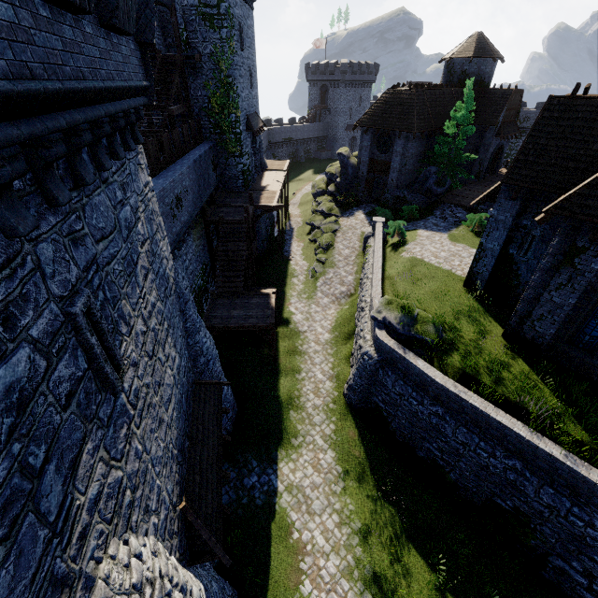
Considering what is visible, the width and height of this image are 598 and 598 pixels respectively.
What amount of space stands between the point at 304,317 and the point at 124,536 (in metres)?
17.5

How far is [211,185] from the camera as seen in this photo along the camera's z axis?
75.0ft

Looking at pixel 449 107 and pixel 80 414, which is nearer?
pixel 80 414

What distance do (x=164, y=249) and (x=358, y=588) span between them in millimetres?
13526

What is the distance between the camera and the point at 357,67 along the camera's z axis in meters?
58.9

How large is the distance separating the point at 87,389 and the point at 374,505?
12697 mm

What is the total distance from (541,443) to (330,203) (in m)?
28.4

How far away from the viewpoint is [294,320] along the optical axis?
70.8 feet

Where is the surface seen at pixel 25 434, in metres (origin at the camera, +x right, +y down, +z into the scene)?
(-2.86, 1.42, 3.13)

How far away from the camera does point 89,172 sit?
4859 mm

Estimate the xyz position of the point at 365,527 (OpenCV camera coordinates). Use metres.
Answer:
(2.63, 8.99, 11.77)

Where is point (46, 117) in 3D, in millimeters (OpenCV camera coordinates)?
(-2973, -2138, 3518)

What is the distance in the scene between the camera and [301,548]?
37.6ft

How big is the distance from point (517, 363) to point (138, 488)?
45.9 ft

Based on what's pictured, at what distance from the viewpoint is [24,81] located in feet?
9.76

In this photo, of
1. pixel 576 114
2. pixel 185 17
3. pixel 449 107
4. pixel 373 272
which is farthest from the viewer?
pixel 449 107

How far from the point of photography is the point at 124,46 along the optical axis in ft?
21.2

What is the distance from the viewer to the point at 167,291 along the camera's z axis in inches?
376

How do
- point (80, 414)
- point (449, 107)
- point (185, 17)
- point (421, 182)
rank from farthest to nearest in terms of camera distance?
point (449, 107) → point (421, 182) → point (185, 17) → point (80, 414)

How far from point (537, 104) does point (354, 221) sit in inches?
1971

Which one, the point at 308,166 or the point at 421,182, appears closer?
the point at 421,182

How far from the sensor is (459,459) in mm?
11695

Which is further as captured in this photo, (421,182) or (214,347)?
(421,182)
